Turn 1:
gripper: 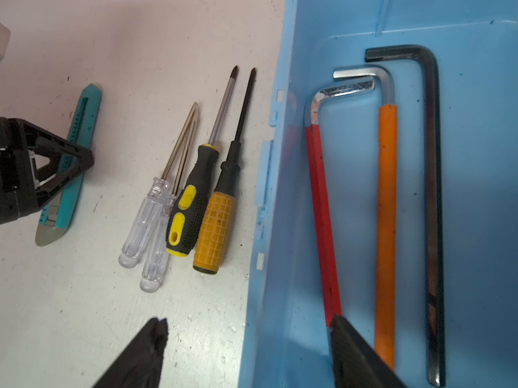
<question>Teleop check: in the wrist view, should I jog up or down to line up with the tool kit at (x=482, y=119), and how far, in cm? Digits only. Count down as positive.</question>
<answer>-4.6</answer>
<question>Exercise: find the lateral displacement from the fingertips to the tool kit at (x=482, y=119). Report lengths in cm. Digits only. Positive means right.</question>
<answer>15.6</answer>
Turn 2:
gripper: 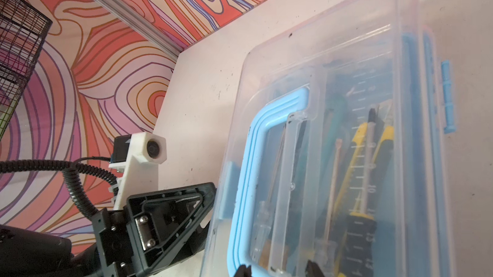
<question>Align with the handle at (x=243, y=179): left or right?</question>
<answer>left</answer>
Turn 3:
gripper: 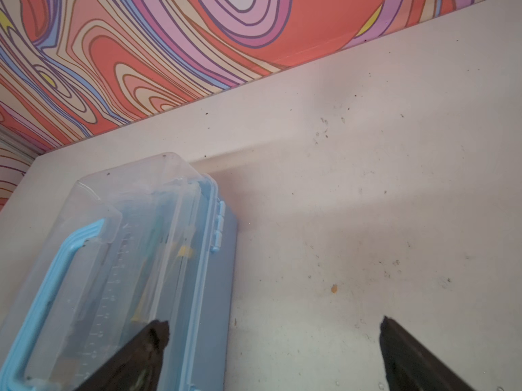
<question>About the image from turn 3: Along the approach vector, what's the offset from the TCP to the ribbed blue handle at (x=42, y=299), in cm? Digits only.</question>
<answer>7.2</answer>
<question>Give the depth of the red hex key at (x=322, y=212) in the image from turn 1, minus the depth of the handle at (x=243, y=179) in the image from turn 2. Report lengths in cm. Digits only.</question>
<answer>2.8</answer>
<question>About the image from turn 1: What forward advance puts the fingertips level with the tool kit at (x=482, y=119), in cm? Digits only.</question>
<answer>10.3</answer>
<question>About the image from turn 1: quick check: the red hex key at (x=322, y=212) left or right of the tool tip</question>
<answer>right</answer>
